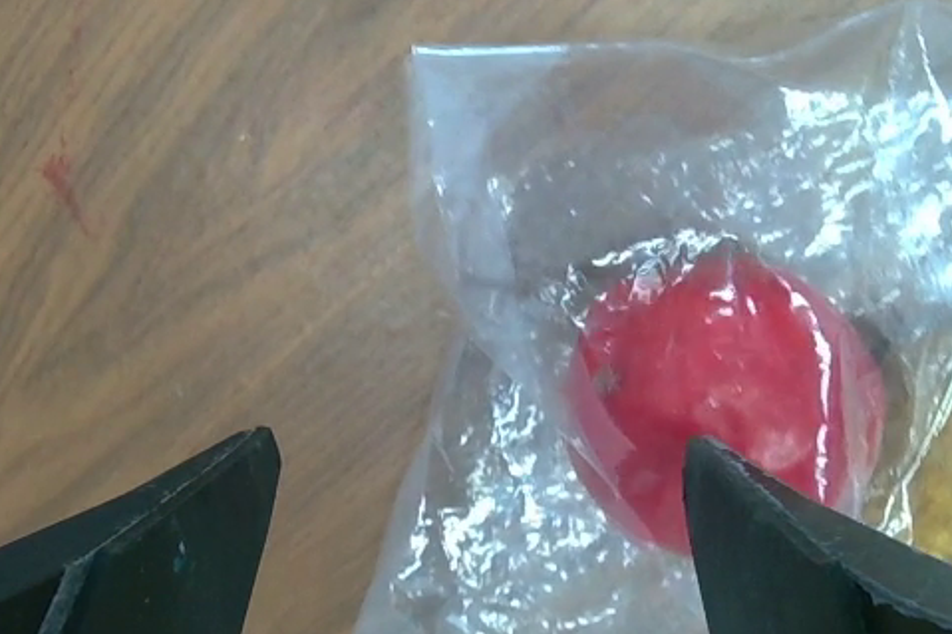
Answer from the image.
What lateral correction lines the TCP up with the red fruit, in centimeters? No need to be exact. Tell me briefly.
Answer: 5 centimetres right, approximately.
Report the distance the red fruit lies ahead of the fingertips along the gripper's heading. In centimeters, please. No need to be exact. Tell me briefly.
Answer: 2 centimetres forward.
